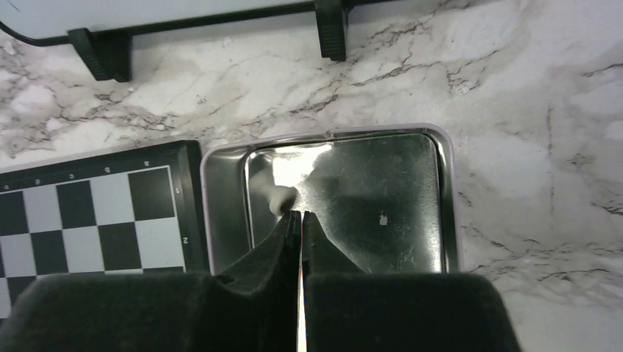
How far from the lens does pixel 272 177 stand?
0.198m

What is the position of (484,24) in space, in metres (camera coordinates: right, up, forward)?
(0.089, 0.080, 0.163)

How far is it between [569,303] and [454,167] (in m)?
0.090

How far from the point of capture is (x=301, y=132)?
19.1 cm

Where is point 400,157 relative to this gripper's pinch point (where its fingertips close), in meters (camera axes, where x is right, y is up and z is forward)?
(0.053, 0.030, 0.028)

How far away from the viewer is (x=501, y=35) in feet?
0.531

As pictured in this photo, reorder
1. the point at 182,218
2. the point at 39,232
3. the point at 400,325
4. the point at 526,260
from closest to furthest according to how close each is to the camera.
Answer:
the point at 400,325 < the point at 526,260 < the point at 182,218 < the point at 39,232

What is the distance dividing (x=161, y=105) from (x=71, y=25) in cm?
6.7

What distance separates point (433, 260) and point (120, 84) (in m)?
0.237

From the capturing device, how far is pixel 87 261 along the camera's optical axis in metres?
0.219

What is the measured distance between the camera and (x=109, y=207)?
0.211 m

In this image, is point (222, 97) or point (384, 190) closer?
point (384, 190)

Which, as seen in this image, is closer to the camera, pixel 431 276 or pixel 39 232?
pixel 431 276

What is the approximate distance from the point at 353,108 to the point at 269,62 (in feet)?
0.194

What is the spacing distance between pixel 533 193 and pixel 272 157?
0.472 ft

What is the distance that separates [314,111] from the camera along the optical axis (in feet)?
0.620

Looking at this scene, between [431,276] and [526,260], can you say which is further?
[526,260]

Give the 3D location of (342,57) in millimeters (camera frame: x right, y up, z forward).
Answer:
(17, 68, 179)

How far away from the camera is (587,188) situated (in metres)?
0.156

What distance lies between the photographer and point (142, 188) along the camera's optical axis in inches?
8.03

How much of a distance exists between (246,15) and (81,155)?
0.553ft

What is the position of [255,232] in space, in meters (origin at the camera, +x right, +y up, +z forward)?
(-0.037, -0.035, 0.203)

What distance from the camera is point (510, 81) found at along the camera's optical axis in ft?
0.531

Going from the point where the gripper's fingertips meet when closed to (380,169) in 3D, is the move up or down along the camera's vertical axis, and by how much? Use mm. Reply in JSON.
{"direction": "up", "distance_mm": 23}

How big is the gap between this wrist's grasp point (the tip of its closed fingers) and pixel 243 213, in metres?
0.066

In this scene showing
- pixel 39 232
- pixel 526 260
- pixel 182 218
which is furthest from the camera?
pixel 39 232

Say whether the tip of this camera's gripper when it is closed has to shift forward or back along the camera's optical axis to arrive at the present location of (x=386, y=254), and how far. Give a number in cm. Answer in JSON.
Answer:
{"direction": "forward", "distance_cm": 3.3}
